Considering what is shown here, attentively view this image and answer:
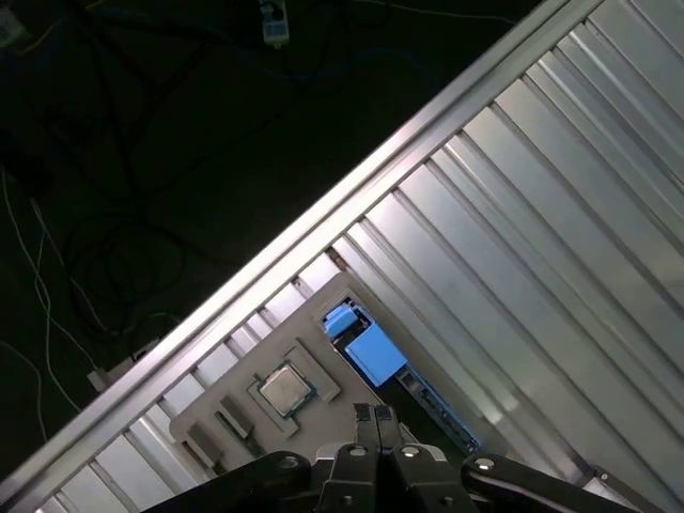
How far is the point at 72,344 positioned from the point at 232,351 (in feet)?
3.552

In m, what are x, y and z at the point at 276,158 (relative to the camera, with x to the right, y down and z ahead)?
(-0.189, -0.298, 1.216)

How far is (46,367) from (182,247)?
0.522 meters

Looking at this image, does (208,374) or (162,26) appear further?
(162,26)

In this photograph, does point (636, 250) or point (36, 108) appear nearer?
point (636, 250)

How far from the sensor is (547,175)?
1.258 feet

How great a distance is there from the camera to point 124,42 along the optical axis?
121.5 cm

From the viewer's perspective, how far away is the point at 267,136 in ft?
3.997

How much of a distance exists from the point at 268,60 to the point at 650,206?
1.116m

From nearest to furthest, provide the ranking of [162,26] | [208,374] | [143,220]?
[208,374]
[162,26]
[143,220]

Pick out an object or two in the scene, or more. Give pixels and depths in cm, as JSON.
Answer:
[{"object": "ribbed aluminium desk", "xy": [557, 214], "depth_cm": 38.2}, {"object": "processor chip", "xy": [283, 390], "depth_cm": 35.3}, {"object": "disk", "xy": [373, 351], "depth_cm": 21.6}, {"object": "grey fixture tray", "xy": [301, 330], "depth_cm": 36.7}]

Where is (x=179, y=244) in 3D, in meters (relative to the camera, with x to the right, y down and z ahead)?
(-0.466, -0.051, 1.206)

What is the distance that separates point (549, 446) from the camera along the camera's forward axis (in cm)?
37.3

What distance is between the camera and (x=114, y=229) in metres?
1.208

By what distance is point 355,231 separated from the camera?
14.91 inches

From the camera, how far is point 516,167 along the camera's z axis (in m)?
0.383

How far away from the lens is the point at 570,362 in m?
0.376

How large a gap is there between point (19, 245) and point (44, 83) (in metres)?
0.473
